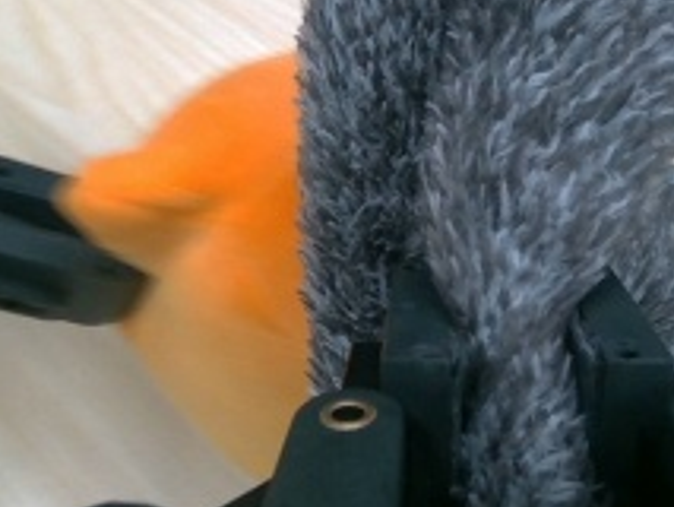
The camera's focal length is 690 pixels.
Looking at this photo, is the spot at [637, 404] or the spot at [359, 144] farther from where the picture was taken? The spot at [359, 144].
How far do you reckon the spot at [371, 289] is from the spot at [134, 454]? 164 millimetres.
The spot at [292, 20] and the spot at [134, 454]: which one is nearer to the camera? The spot at [134, 454].
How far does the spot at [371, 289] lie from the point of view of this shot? 100 millimetres.
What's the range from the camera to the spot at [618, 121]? 80 millimetres.
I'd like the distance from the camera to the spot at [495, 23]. 81 millimetres.
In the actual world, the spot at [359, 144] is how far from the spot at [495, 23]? 24 millimetres.
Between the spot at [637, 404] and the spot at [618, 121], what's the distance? 34 millimetres.
